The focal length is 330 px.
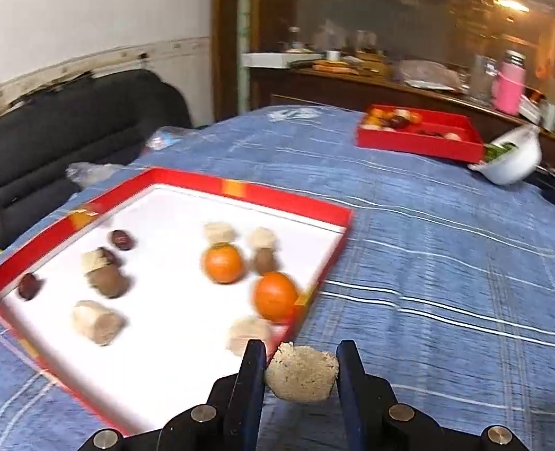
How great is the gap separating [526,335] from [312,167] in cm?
34.2

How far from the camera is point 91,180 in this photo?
865mm

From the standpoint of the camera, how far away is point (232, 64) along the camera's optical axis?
4.612 feet

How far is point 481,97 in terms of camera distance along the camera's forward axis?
75.8 cm

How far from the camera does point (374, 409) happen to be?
0.07m

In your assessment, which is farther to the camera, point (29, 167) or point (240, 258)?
point (29, 167)

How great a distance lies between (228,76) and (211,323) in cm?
145.0

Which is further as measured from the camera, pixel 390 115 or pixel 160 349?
pixel 390 115

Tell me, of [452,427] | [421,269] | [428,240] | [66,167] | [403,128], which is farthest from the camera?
[66,167]

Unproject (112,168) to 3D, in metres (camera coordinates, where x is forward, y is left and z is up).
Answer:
(0.912, 0.511, 0.189)

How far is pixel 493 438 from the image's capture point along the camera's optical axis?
0.05 metres

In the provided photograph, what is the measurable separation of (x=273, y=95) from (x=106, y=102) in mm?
652

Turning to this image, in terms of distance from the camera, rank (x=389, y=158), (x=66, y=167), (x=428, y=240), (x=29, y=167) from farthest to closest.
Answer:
(x=66, y=167) → (x=29, y=167) → (x=389, y=158) → (x=428, y=240)

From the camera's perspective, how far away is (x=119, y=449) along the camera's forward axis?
0.192ft

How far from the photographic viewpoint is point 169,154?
50.0 centimetres

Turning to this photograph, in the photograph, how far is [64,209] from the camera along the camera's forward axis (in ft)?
1.15

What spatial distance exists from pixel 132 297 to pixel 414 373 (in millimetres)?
212

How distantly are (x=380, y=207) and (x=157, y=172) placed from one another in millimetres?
278

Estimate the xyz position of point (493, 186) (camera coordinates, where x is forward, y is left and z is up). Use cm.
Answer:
(46.0, -35.8, 7.7)

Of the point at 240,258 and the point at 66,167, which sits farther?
the point at 66,167

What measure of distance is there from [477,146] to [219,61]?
1.24 metres

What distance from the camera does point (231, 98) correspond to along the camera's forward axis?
149.4cm

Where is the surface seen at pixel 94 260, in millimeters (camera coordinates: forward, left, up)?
(233, 148, -24)
